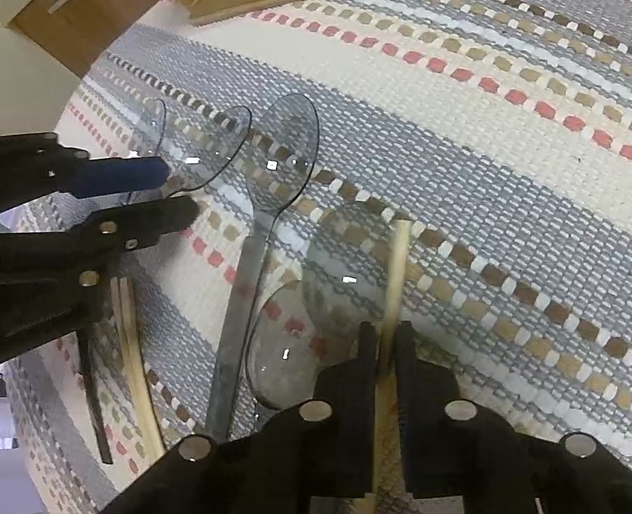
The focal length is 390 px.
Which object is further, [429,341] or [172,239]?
[172,239]

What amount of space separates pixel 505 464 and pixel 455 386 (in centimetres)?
2.9

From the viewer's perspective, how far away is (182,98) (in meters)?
0.215

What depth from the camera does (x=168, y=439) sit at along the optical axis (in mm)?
166

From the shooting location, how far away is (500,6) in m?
0.143

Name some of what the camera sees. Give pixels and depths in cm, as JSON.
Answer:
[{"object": "striped mat", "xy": [576, 99], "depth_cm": 12.0}, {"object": "chopstick", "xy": [399, 268], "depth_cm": 13.3}]

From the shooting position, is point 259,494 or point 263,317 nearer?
point 259,494

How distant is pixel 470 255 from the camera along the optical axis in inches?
5.03

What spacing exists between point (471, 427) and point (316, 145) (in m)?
0.129

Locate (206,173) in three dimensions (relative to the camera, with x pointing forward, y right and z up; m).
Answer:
(0.189, -0.057, 0.042)

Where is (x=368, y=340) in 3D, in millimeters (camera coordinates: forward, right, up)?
(111, 15, -25)

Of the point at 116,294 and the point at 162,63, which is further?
the point at 162,63

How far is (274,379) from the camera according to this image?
0.489 ft

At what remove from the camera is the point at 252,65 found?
0.197 m

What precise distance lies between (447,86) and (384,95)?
0.028m

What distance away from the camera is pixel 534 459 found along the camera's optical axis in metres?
0.062

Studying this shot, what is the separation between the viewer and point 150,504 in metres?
0.057

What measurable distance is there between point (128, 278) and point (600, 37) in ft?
0.878
